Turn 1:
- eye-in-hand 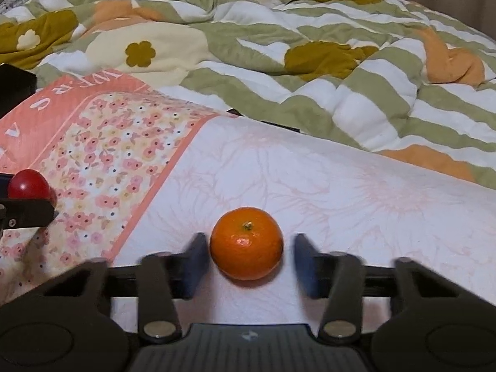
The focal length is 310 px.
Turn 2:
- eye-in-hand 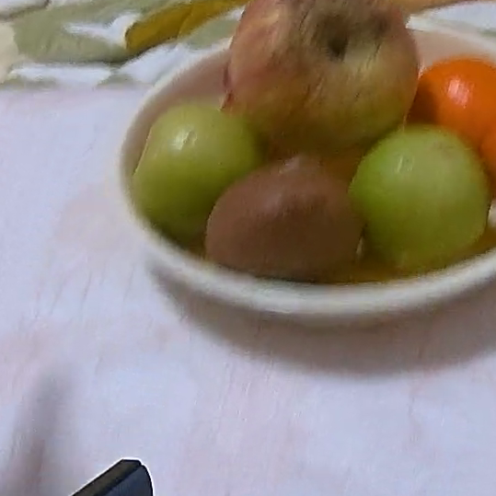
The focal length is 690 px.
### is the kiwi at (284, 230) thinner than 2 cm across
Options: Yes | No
No

